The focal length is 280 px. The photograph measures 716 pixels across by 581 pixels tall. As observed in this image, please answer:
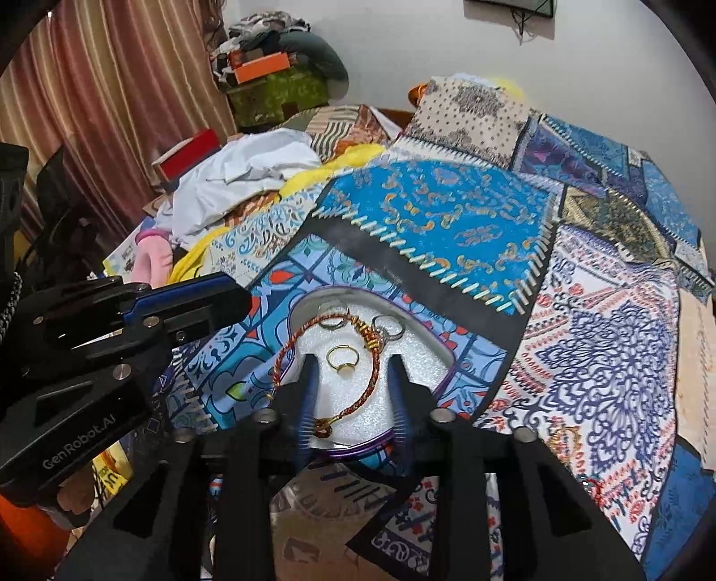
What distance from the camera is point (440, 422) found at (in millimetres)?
74

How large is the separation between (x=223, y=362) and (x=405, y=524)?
0.163m

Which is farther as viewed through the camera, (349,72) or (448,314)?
(349,72)

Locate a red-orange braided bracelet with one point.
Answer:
(286, 351)

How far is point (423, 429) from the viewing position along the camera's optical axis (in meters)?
0.075

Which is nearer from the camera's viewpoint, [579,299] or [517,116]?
[579,299]

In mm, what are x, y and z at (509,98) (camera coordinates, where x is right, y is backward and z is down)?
(344, -404, -423)

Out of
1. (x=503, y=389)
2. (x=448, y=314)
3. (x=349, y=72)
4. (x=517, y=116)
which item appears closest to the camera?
(x=503, y=389)

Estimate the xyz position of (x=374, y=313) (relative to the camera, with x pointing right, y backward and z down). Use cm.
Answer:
(1.5, -16.7, 1.1)

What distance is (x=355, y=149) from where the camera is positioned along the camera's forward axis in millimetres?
497

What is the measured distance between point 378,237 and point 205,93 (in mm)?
1703

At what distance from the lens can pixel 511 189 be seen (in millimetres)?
291

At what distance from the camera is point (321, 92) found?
1.331m

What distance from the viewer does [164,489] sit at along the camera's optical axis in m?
0.043

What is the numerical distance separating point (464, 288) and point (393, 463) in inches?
5.36

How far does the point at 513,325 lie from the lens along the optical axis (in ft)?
0.576

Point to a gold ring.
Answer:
[342, 359]

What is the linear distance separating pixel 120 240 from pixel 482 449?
5.950 ft

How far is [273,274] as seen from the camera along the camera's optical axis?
22.3cm
